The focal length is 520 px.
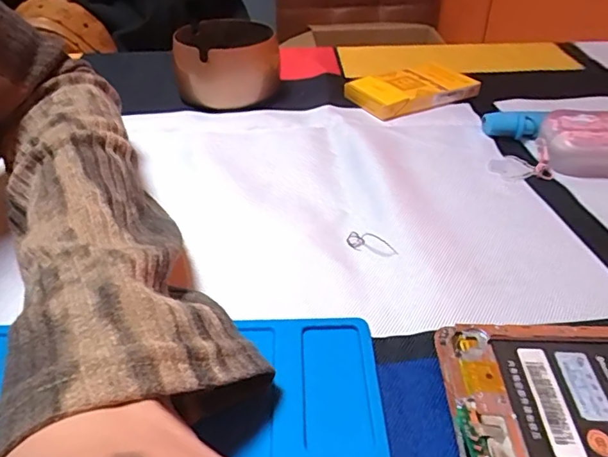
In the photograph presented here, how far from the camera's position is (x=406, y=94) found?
416mm

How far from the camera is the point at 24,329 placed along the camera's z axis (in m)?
0.172

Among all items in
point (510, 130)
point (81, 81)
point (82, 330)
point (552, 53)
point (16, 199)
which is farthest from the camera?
point (552, 53)

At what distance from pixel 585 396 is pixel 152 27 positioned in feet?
3.068

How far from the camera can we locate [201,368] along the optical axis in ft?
0.552

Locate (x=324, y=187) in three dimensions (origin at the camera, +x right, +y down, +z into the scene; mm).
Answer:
(13, -26, 330)

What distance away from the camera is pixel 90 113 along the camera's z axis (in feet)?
0.915

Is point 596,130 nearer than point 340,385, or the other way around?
point 340,385

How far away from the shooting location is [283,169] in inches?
13.71

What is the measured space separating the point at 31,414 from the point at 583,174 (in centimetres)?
33.5

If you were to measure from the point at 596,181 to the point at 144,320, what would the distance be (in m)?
0.298

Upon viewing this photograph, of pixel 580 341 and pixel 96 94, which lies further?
pixel 96 94

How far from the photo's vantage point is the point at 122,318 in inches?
6.55

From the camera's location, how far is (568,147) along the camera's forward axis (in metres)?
0.333

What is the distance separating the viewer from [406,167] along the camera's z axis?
346 mm

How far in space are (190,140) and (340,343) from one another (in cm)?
21.5

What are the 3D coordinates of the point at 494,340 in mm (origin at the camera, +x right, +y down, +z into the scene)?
(78, 46, 211)

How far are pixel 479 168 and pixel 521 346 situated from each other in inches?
6.44

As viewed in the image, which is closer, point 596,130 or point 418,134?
point 596,130

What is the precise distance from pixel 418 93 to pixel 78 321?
0.333 metres

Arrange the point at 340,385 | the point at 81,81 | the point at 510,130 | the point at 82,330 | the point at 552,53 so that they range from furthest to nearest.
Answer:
the point at 552,53
the point at 510,130
the point at 81,81
the point at 340,385
the point at 82,330

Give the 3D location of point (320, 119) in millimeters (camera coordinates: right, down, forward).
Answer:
(14, -87, 412)

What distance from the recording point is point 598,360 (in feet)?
0.672
